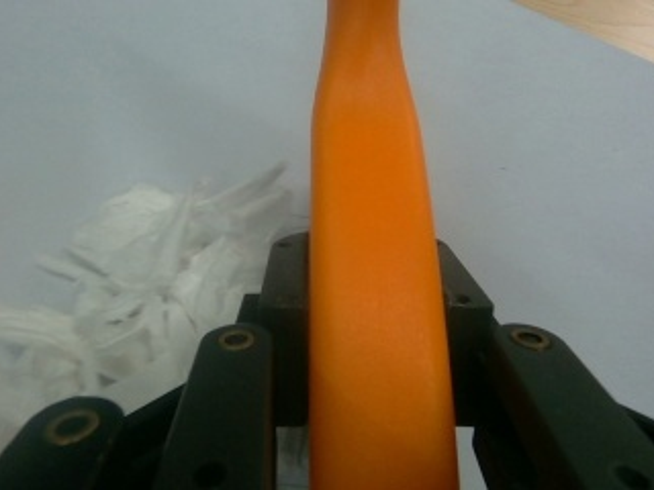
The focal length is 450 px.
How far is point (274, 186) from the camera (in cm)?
17.1
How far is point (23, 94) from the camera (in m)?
0.191
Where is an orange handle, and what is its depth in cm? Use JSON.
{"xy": [381, 386], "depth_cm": 6.9}
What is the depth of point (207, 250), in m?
0.148
